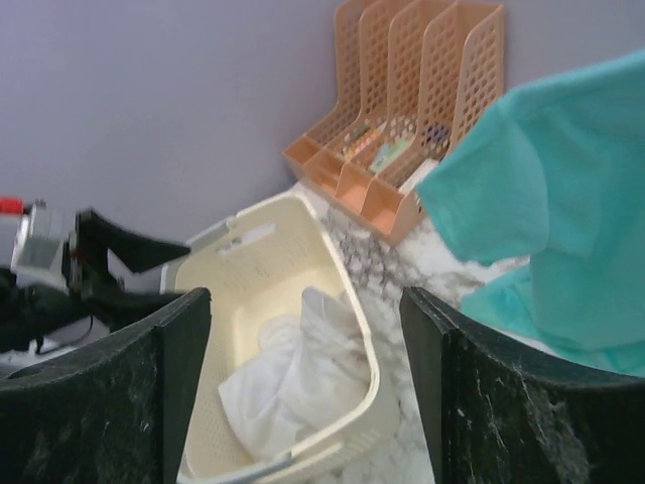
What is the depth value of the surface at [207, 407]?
55.5 centimeters.
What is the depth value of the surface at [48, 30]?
56.5 centimeters.
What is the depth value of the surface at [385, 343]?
63.9 centimeters.
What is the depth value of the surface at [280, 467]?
40.8 centimeters.
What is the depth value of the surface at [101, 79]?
63.3 centimeters.
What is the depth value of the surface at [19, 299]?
36.6 centimeters.
